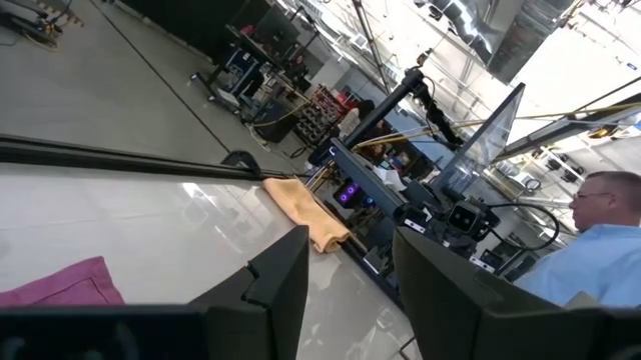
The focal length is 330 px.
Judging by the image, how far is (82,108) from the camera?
2.02 metres

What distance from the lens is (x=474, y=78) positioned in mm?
4227

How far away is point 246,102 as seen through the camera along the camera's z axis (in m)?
4.05

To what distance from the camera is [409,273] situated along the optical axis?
91 millimetres

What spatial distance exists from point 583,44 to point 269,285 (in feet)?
11.79

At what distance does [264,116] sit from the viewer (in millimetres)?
4082

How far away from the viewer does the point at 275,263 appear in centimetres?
7.6

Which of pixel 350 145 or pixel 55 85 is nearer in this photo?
pixel 350 145

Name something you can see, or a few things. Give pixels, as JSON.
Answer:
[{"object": "person", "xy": [601, 240]}]

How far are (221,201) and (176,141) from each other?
2215 millimetres

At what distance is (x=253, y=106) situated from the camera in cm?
406.0

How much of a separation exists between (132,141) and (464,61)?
3.93 metres

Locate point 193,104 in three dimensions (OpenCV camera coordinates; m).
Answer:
(-1.312, -0.794, 3.272)

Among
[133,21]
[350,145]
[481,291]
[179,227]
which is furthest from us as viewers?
[133,21]

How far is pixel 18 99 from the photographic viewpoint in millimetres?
1701

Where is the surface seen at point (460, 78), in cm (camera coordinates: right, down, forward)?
(185.1, -141.4, 436.5)

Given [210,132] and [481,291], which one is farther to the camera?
[210,132]

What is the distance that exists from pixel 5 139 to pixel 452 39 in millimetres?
4526
